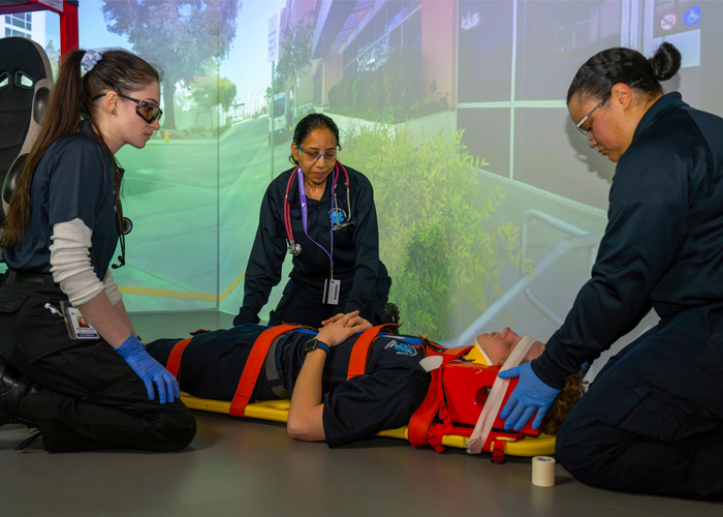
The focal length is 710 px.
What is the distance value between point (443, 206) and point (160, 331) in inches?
94.0

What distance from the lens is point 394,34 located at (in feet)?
14.9

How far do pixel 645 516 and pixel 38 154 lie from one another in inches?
80.1

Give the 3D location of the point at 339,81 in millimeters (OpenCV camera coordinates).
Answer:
(-161, -1282, 5117)

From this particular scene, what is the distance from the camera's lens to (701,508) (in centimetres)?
188

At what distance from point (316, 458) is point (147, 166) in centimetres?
458

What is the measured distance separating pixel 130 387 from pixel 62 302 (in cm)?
34

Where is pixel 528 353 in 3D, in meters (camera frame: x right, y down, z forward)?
(0.53, 0.30, 2.26)

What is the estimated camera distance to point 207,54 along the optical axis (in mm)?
6340

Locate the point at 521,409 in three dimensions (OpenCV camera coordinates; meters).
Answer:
(0.48, 0.46, 2.15)

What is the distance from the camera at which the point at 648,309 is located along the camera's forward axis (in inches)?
88.0

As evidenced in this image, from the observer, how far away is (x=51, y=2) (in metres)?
3.51

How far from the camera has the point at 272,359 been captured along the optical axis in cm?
257

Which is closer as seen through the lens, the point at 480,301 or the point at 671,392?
the point at 671,392

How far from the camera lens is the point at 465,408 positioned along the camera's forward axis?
228 centimetres

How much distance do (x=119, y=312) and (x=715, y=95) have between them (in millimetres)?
2492

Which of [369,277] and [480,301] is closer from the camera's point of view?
[369,277]

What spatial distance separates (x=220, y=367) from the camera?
263 cm

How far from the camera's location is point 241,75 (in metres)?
6.26

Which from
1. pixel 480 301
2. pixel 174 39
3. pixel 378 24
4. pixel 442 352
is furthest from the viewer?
pixel 174 39

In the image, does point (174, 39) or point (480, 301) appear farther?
point (174, 39)

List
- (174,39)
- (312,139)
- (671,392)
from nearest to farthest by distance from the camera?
(671,392) → (312,139) → (174,39)

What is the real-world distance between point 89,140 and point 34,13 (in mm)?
4289
